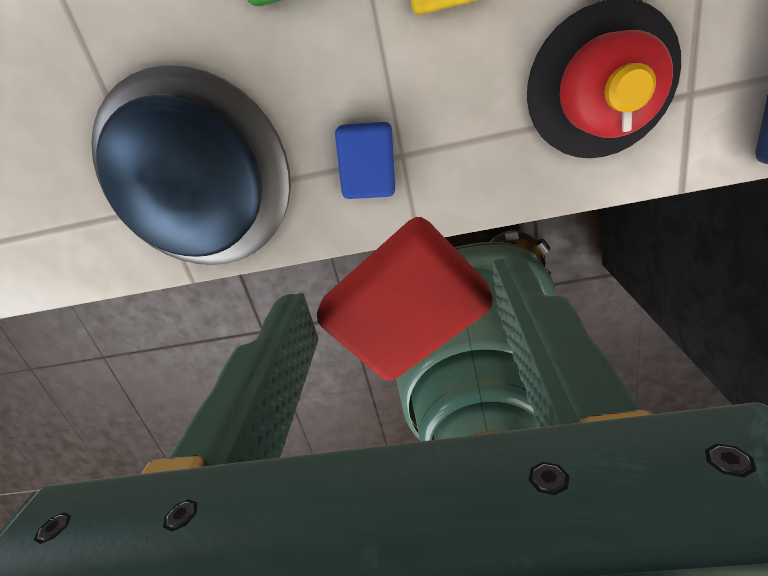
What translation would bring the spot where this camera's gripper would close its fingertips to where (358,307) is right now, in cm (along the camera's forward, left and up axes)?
(-0.4, 1.4, -0.2)

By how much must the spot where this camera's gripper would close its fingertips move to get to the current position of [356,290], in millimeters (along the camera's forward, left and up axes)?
(-7, 15, 4)

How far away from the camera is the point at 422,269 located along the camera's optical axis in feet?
0.461

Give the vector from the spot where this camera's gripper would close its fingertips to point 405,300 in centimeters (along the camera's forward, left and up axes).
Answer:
(-0.7, -0.1, 0.0)

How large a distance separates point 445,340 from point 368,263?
0.125 feet

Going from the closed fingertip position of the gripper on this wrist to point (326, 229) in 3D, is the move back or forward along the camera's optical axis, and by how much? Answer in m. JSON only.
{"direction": "forward", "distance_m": 0.205}

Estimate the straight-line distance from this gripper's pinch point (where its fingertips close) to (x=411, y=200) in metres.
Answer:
0.205

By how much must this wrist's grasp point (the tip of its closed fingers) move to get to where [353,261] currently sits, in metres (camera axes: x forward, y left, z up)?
(1.184, 0.098, 0.085)

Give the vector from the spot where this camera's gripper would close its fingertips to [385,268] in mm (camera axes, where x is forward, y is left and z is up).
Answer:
(-11, 5, 11)

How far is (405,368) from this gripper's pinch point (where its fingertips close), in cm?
2.6

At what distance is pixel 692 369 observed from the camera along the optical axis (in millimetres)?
1456

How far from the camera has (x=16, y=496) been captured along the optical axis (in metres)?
1.945

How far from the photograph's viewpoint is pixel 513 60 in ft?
0.969

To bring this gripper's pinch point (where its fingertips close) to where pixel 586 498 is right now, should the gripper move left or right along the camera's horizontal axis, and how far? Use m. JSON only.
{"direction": "right", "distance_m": 0.018}

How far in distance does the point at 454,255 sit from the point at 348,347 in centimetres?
5.0

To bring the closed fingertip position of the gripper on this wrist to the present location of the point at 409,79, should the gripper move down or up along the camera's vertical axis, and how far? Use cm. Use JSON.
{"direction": "up", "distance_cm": 14.8}

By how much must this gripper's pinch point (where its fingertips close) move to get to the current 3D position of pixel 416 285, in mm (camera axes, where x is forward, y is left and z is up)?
(-9, -5, 5)

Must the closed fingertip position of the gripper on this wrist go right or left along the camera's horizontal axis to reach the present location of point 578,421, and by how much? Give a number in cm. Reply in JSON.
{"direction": "right", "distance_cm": 2.9}

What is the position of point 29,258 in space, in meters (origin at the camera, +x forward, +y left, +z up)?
(0.384, 0.308, 0.026)

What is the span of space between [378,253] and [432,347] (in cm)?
3.8
